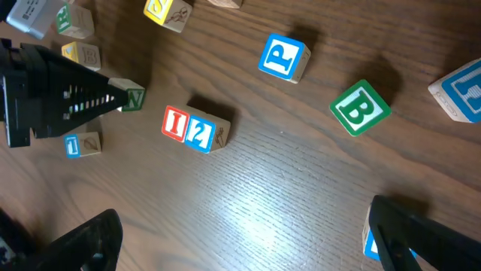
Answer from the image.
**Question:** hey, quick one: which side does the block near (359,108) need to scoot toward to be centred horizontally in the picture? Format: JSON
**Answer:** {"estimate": "left"}

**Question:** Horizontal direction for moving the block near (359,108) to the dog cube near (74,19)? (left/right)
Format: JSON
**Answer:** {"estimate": "left"}

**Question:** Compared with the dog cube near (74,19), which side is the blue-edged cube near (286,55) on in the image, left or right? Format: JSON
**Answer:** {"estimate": "right"}

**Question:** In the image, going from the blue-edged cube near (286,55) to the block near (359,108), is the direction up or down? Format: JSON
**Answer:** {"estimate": "down"}

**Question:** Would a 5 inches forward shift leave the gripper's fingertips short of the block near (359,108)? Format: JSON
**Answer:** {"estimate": false}

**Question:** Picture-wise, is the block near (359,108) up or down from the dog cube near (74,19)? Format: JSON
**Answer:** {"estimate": "down"}

